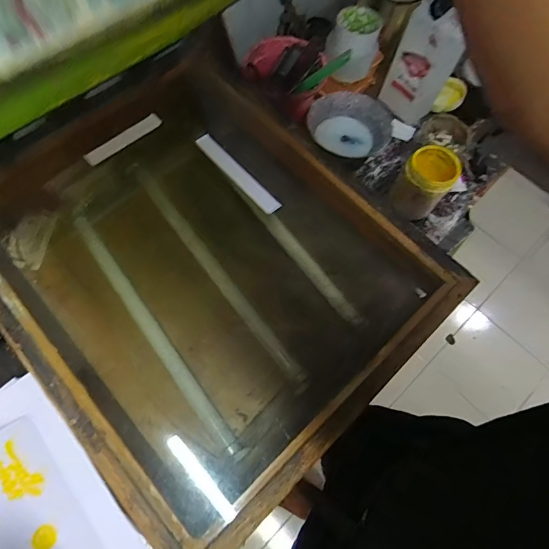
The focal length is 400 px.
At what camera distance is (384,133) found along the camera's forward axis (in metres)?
0.781

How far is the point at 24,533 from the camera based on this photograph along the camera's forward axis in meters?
0.444

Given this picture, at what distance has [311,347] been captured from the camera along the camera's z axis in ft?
2.155

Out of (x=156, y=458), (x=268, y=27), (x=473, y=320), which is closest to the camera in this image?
(x=156, y=458)

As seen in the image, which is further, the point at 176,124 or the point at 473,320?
the point at 473,320

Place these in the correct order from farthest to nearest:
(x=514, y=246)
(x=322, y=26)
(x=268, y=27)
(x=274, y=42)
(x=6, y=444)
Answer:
1. (x=514, y=246)
2. (x=268, y=27)
3. (x=322, y=26)
4. (x=274, y=42)
5. (x=6, y=444)

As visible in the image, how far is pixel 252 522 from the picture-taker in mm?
418

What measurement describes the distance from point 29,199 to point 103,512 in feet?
1.532

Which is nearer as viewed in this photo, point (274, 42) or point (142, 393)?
point (142, 393)

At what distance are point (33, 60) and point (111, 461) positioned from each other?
1.346 feet

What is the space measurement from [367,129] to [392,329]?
38.9 cm

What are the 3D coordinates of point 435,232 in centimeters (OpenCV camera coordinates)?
(28.6, -7.7, 75.2)

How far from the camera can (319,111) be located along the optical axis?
76.9 centimetres

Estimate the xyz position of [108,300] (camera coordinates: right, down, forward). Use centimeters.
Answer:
(-26.7, 4.1, 62.2)

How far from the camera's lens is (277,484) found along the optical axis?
1.426ft

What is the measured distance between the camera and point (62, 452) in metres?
0.498

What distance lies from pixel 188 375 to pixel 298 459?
0.647 ft

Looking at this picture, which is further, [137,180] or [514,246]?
[514,246]

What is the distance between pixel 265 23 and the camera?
953 mm

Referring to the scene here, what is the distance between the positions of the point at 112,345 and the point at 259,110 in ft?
1.403

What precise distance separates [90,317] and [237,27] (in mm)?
813

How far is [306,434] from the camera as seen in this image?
0.457 meters

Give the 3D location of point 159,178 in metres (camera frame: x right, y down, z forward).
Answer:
(-0.196, -0.162, 0.662)
